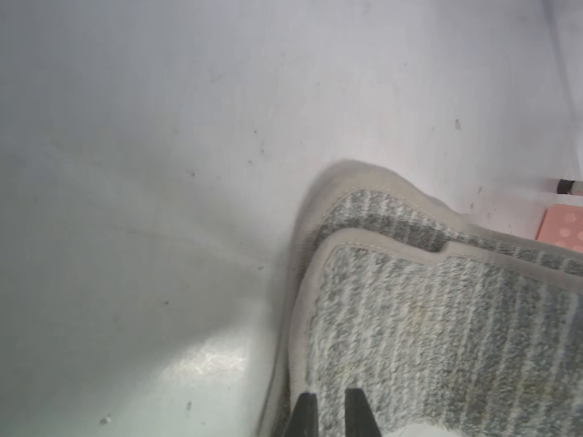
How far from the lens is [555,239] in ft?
0.967

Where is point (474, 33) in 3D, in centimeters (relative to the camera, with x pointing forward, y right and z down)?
(15.5, 9.9, -9.2)

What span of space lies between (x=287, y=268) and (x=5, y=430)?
8.6 cm

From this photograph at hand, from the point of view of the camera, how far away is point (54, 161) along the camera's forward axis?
71 millimetres

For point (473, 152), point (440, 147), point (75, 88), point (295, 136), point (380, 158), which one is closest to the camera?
point (75, 88)

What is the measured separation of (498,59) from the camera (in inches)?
6.93

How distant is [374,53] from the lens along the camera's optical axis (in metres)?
0.117

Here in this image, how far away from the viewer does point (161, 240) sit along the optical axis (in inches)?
3.45

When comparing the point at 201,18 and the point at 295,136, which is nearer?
the point at 201,18

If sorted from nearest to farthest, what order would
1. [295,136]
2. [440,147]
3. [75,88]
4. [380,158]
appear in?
[75,88]
[295,136]
[380,158]
[440,147]

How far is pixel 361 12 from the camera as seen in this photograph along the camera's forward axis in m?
0.109

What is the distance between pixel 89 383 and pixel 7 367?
0.019 meters

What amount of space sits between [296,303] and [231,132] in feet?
0.213

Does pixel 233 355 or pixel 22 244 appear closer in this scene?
pixel 22 244

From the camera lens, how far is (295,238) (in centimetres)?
11.5

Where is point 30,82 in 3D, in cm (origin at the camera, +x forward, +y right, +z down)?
(6.7, -5.4, -2.6)

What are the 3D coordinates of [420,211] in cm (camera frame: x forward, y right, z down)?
(14.5, 6.6, -0.3)

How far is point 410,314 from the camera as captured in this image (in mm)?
144

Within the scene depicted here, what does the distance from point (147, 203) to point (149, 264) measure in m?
0.017

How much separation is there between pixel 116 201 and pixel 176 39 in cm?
4.2

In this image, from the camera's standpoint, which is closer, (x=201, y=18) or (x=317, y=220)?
(x=201, y=18)

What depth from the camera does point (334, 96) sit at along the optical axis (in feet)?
0.362

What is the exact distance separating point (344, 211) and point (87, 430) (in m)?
0.107
